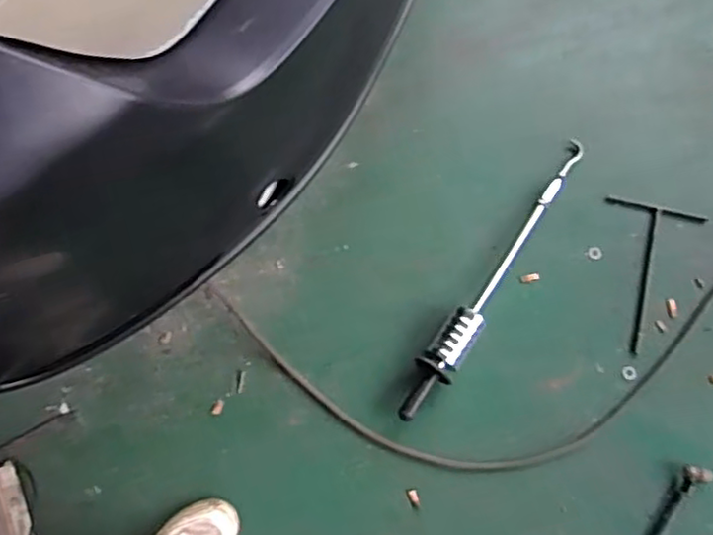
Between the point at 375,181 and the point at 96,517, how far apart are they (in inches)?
30.74

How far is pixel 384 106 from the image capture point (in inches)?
53.15

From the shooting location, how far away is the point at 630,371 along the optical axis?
47.85 inches

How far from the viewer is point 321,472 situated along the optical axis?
1.152 m

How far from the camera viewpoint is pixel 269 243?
1.265 metres

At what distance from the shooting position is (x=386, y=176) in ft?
4.291

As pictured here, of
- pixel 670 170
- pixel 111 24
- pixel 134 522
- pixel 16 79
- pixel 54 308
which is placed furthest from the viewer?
pixel 670 170

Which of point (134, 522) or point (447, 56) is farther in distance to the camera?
point (447, 56)

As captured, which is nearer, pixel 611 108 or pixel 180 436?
pixel 180 436

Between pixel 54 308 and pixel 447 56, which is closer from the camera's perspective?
pixel 54 308

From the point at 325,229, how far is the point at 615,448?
66.0cm

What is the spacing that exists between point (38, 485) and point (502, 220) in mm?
959

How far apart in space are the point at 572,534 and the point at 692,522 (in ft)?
0.686

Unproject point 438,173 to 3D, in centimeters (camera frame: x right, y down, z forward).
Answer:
(16.2, -18.6, 131.5)

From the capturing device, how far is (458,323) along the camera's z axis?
117.1cm

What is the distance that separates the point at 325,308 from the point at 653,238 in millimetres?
647

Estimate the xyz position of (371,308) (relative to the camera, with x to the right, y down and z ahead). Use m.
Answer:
(0.028, 0.075, 1.224)

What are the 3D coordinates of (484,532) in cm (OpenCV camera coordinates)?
(21.8, 45.1, 113.6)

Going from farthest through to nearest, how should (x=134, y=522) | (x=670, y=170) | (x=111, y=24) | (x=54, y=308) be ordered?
1. (x=670, y=170)
2. (x=134, y=522)
3. (x=54, y=308)
4. (x=111, y=24)

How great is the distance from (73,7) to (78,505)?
3.081 ft

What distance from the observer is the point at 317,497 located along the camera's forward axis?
114.4 centimetres

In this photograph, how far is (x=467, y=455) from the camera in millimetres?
1163

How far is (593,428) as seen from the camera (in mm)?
1193
